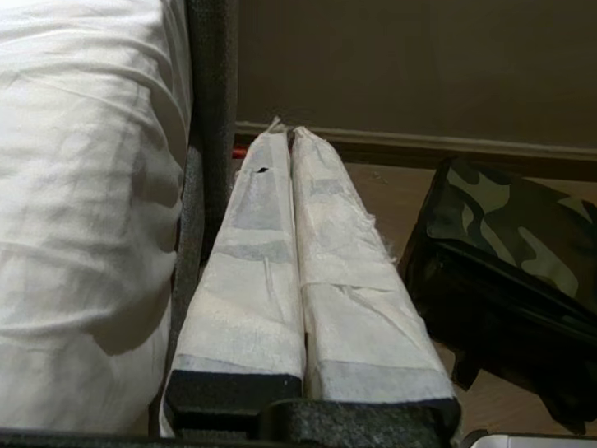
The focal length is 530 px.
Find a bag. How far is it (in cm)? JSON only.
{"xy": [540, 273], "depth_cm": 70.9}
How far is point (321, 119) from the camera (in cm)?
100.5
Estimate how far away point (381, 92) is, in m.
0.942
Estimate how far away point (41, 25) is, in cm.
36.7
